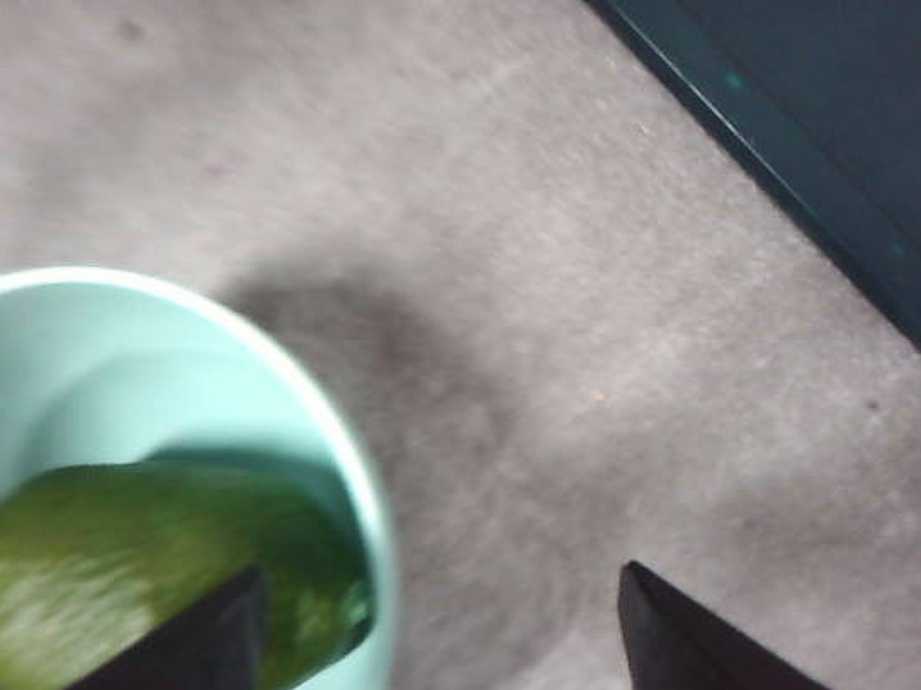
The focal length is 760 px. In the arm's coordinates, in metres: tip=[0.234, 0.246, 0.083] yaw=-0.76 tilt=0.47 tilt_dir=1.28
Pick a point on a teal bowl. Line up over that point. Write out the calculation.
Teal bowl: at (31, 373)
Going straight down, the gripper lands at: (496, 542)
Gap right in the picture ≈ -0.096 m
Gap up in the picture ≈ 0.037 m
Picture right, in the arm's axes = (cos(yaw), sin(yaw)) = (cos(-0.76), sin(-0.76)) = (0.725, -0.689)
Picture up, in the arm's axes = (-sin(yaw), cos(yaw)) = (0.689, 0.725)
Move = gap right × picture right + gap up × picture up = -0.096 × (0.725, -0.689) + 0.037 × (0.689, 0.725) = (-0.044, 0.093) m
Target = tip + move = (0.234, 0.246) + (-0.044, 0.093) = (0.190, 0.339) m
Distance to move = √((-0.044)² + 0.093²) = 0.103 m
Lined up to begin with (within 0.02 m)? 0.103 ≥ 0.02, so no
